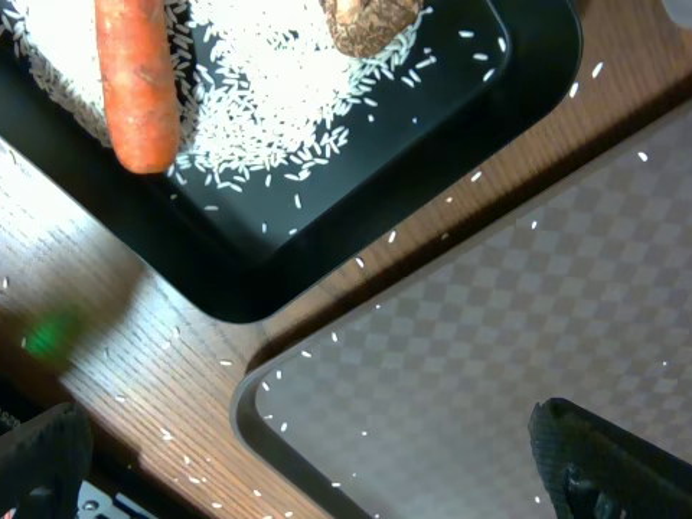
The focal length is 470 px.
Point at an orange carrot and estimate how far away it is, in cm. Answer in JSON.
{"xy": [140, 92], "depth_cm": 17.8}
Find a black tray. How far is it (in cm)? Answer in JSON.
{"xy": [240, 268], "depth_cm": 24.2}
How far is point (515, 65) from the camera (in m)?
0.197
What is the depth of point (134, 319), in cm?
26.3
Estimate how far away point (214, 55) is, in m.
0.197
